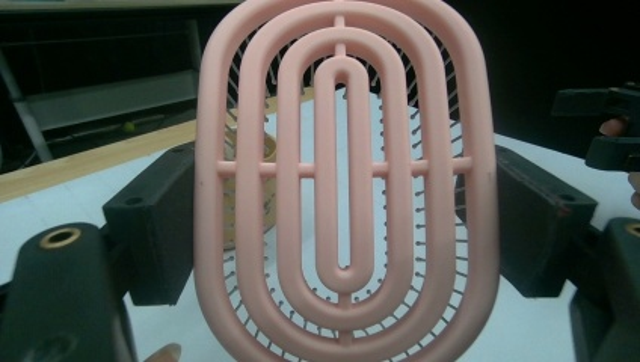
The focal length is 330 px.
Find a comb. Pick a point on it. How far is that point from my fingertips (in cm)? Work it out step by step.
Where the fingertips would meet: at (335, 167), depth ≈ 10.8 cm
Comb: at (344, 305), depth ≈ 7.4 cm
Forward = object depth - fingertip depth = 7.4 - 10.8 = -3.4 cm
Right of the fingertips ≈ 0.1 cm
Down from the fingertips ≈ 3.3 cm
Straight-line distance = sqrt(forward^2 + right^2 + down^2) = sqrt((-3.4)^2 + 0.1^2 + 3.3^2) = 4.7 cm
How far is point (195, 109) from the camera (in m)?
1.855
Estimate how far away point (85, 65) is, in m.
1.409
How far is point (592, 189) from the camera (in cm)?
39.0
